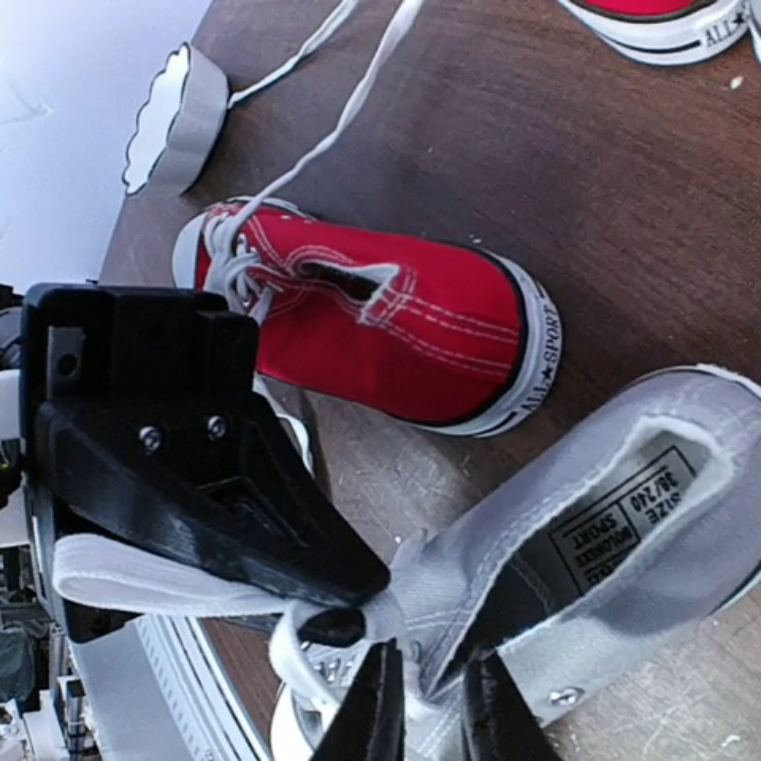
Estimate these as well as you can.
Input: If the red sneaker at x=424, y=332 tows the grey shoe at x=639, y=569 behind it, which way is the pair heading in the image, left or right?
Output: Left
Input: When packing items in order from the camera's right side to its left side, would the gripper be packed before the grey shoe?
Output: No
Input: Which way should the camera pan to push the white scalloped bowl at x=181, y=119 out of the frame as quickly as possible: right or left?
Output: Right
